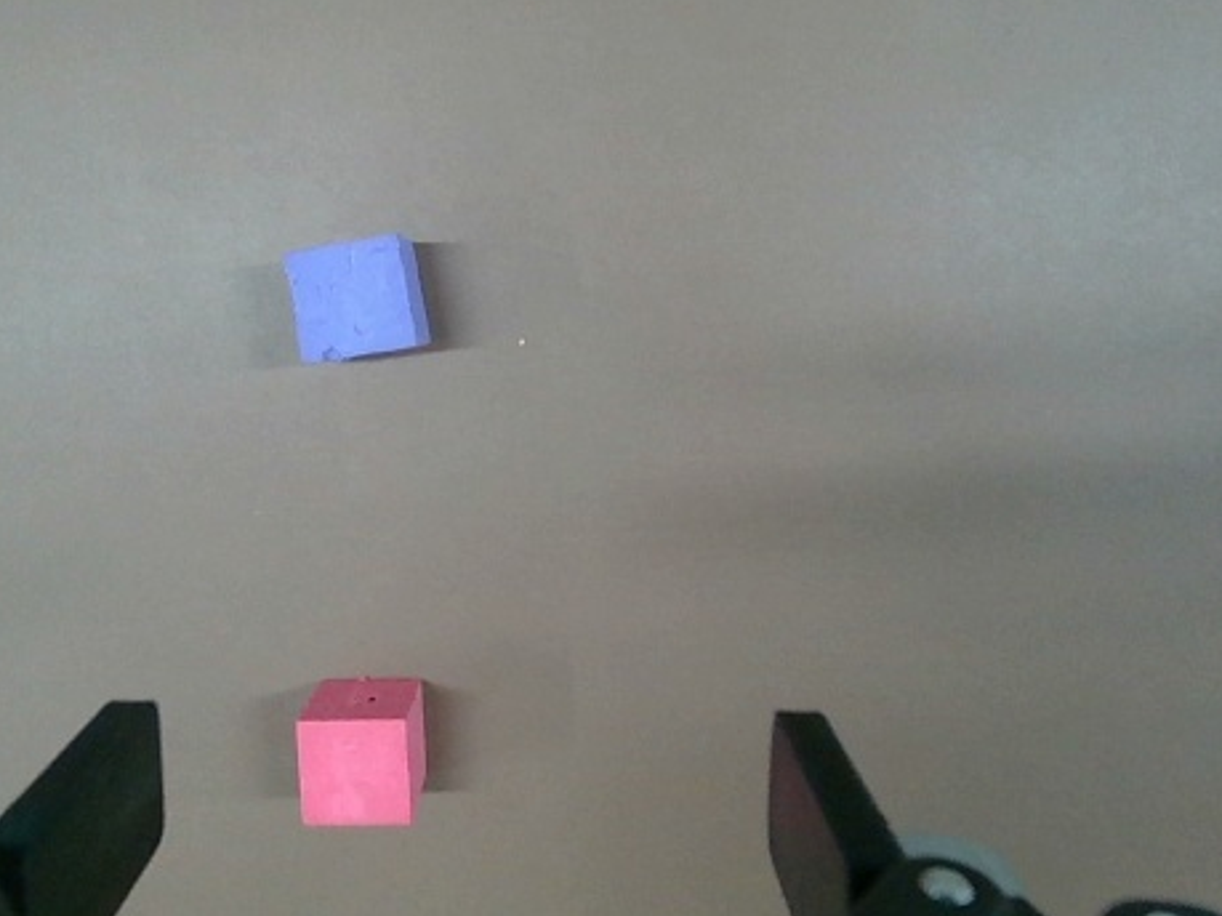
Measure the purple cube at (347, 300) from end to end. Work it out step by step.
Real size ≈ 6.9 cm
Endpoints: (292, 310), (424, 288)
Size in the image = √((424 - 292)² + (310 - 288)²) = 134 px
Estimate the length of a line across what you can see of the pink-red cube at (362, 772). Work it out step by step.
Real size ≈ 8.0 cm
Endpoints: (362, 677), (362, 826)
Size in the image = 826 - 677 = 149 px
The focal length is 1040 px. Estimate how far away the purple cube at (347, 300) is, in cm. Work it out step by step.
Distance = focal length · real size / size in the image = 1040 · 6.9 / 134 = 53.6 cm
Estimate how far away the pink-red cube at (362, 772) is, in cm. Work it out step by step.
Distance = focal length · real size / size in the image = 1040 · 8.0 / 149 = 55.8 cm
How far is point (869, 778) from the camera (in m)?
0.603
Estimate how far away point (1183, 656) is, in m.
0.593
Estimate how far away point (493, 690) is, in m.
0.605
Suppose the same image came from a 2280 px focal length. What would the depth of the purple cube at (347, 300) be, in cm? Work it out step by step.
Distance = focal length · real size / size in the image = 2280 · 6.9 / 134 = 117.4 cm
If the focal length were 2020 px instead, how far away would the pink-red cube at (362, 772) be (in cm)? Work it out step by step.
Distance = focal length · real size / size in the image = 2020 · 8.0 / 149 = 108.5 cm
